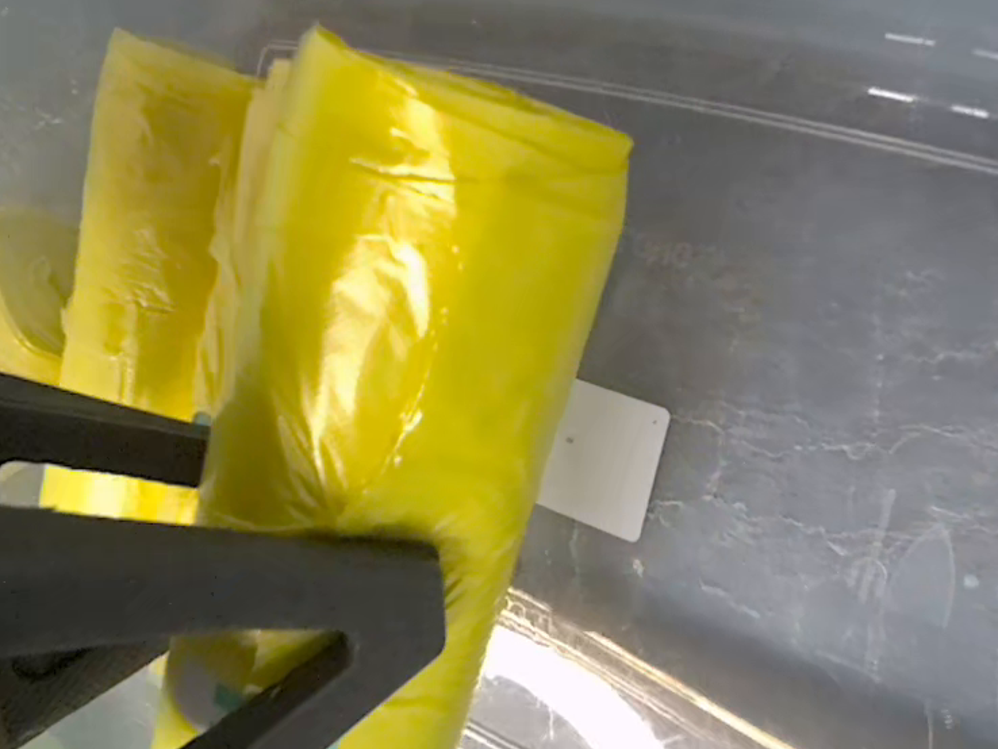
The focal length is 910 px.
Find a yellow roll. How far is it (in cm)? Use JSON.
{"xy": [426, 226], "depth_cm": 12.8}
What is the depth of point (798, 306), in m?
0.201
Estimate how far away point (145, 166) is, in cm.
21.8
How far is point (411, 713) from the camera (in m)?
0.154
